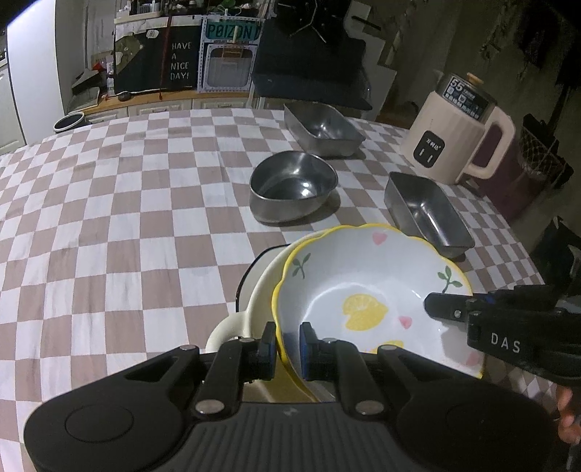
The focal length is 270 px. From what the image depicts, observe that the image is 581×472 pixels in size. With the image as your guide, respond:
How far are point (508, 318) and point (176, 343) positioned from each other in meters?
0.23

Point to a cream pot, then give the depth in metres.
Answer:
(261, 291), 0.161 metres

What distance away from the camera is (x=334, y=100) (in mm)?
1546

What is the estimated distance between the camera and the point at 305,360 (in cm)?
10.6

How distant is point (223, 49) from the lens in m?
1.34

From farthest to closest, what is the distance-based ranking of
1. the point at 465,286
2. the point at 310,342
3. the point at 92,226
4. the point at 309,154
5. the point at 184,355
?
the point at 309,154, the point at 92,226, the point at 465,286, the point at 310,342, the point at 184,355

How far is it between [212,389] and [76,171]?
0.41 m

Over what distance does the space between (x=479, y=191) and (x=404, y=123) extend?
2303 millimetres

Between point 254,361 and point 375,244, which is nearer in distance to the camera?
point 254,361

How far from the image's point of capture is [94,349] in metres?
0.18

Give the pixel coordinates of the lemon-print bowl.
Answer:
(367, 301)

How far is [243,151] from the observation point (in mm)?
377

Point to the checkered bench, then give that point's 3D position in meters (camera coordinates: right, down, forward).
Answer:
(109, 218), at (-0.209, -0.054, 0.261)

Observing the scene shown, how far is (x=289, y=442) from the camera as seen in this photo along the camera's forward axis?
4.8 centimetres

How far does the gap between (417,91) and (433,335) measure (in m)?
3.13

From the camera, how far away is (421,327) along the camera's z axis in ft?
0.62

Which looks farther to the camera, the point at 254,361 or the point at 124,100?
the point at 124,100

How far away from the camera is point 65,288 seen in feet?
0.67

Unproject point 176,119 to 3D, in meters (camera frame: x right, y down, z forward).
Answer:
(-0.200, -0.256, 0.399)

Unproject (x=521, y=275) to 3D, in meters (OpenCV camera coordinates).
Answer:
(0.442, 0.019, 0.379)
